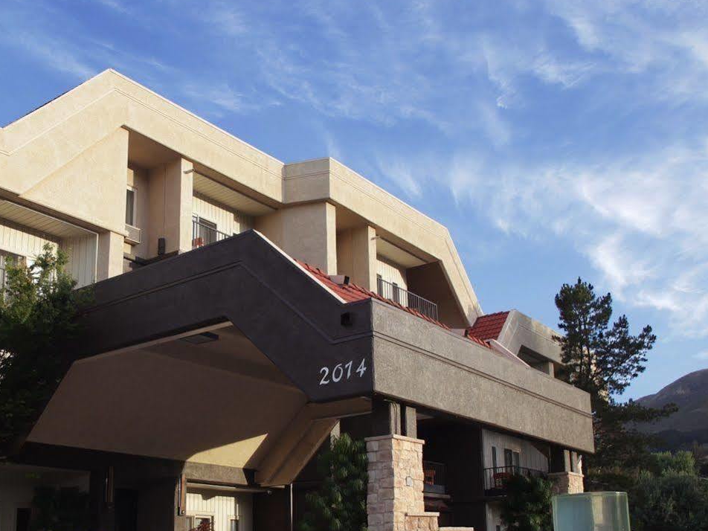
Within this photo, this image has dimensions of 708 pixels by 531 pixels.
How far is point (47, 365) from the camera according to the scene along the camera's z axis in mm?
18063

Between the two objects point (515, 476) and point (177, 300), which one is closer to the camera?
point (177, 300)

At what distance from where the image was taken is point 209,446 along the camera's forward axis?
23836mm

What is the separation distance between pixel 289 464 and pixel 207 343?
8.40 meters

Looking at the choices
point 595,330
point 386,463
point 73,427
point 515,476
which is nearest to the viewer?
point 386,463

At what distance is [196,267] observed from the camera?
16.3m

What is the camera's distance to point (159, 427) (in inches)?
873

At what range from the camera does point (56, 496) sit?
22036 millimetres

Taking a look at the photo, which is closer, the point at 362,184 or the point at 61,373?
the point at 61,373

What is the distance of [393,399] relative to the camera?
14299 mm

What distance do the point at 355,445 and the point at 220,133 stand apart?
15.9 metres

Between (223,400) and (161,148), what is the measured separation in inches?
311

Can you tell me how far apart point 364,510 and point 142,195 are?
15.6 meters

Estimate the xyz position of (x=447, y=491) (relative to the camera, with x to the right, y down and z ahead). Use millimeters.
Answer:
(2833, 7021, 29030)

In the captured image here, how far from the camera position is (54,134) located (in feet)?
74.8

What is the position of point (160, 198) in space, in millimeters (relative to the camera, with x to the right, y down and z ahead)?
(-5667, -1968, 26659)

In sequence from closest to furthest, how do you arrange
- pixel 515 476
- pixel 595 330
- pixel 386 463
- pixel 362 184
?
pixel 386 463 → pixel 515 476 → pixel 362 184 → pixel 595 330

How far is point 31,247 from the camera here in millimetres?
23563

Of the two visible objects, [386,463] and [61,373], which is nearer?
[386,463]

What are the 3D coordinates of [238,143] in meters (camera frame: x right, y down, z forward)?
(-3.62, -3.80, 28.73)

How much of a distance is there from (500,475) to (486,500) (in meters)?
1.00

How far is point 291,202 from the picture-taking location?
29.9m

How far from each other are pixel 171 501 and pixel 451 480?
32.2 ft
